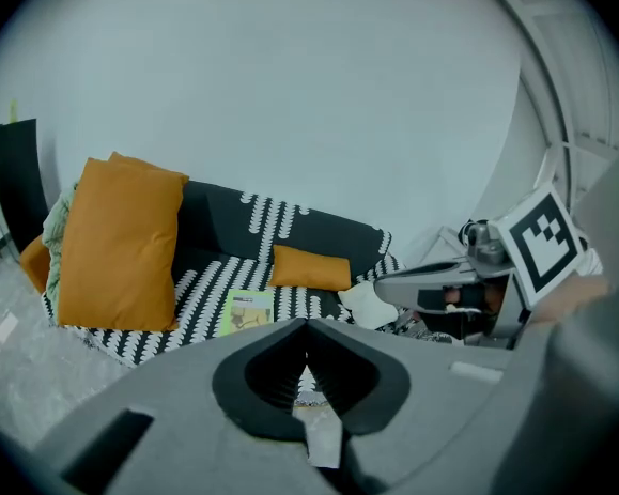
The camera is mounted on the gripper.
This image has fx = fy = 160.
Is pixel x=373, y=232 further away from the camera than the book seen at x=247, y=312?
Yes.
